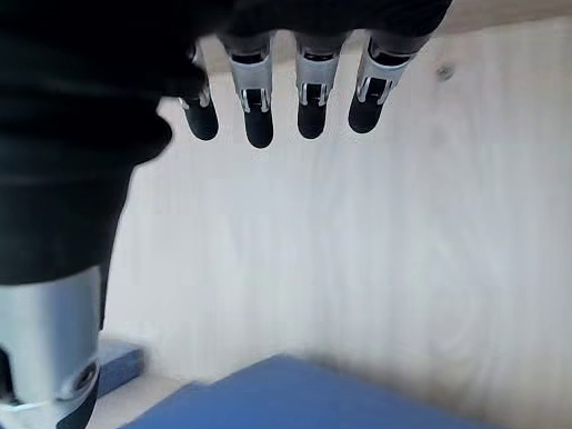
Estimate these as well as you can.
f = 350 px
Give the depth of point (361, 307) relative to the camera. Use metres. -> Roughly 0.366 m.
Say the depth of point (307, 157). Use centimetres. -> The camera is 38.2 cm from point (307, 157).
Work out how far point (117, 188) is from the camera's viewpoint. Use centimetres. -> Depth: 6.1 cm.
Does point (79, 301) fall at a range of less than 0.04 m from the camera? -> no
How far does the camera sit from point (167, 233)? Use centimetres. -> It's about 43.5 cm away.
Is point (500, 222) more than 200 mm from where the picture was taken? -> yes
